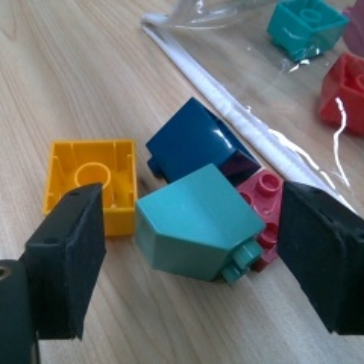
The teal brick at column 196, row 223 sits 103 mm from the camera.
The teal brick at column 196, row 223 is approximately 41 mm in width.
